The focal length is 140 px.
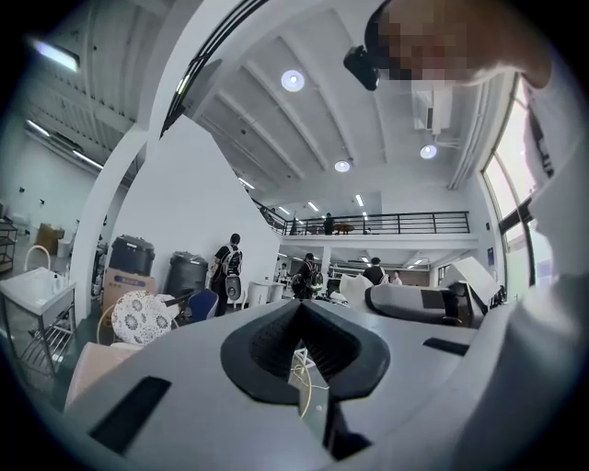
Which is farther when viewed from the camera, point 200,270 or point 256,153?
point 256,153

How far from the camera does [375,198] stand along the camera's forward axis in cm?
609.4

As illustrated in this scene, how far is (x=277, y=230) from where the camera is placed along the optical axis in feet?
22.258

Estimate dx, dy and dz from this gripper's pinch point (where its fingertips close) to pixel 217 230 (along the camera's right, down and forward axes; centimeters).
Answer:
(-164.7, -12.4, 254.3)

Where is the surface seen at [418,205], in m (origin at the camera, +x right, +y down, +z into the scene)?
(4.465, -1.044, 4.137)

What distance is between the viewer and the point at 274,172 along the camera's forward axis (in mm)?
7006

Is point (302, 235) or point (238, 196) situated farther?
point (302, 235)

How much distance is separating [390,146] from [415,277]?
22.839ft

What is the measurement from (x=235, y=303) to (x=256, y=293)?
586 millimetres

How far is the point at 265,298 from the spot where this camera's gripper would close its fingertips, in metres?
3.408

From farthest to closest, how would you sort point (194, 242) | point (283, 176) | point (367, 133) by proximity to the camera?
point (283, 176), point (367, 133), point (194, 242)

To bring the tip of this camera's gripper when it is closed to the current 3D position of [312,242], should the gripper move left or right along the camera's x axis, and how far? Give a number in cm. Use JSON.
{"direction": "right", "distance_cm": 63.5}

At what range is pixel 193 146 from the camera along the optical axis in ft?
7.065

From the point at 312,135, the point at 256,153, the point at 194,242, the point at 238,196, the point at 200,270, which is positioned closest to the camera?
the point at 200,270

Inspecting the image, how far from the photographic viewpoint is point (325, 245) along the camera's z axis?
5.470 m

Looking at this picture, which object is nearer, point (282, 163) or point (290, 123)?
point (290, 123)

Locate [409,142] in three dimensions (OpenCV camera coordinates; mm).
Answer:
(4101, -3343, 3681)

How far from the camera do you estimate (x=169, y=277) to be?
60.40 inches

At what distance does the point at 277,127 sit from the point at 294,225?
14.471ft

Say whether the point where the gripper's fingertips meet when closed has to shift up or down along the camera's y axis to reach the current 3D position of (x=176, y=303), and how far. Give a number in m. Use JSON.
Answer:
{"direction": "down", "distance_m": 0.671}

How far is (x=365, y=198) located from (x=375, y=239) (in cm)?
278.7

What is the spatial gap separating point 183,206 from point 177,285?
1398mm

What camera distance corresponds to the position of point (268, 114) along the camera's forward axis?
404.0 centimetres

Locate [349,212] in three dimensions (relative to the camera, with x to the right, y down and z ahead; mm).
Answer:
(3160, -1326, 8096)

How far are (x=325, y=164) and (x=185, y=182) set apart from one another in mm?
5644

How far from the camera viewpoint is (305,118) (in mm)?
4106

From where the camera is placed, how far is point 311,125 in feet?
14.296
